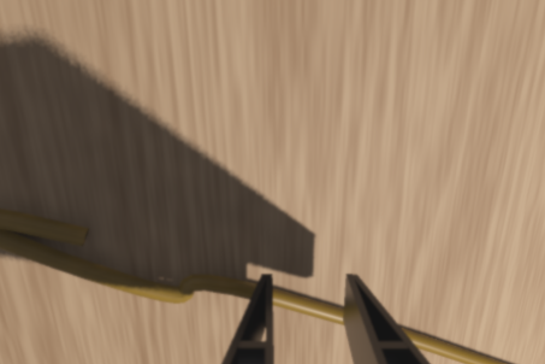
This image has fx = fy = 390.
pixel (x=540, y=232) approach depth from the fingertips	3.0 centimeters
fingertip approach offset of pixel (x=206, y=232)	0.7 centimeters
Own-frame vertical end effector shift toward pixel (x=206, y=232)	up
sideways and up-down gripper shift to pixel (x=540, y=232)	right by 9.0 centimeters; up by 0.7 centimeters
